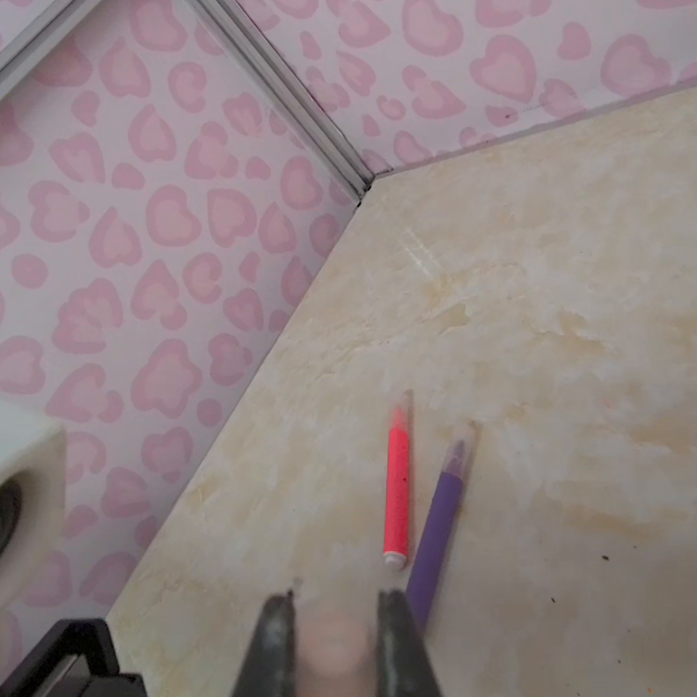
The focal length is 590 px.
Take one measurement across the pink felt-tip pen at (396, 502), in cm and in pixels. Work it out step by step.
Actual size ≈ 12.8 cm
Edges: (395, 570), (400, 399)
Size in pixels = sqrt((400 - 395)^2 + (570 - 399)^2) = 171 px
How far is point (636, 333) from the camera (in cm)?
37.1
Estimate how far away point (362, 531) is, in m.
0.43
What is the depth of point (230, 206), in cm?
77.6
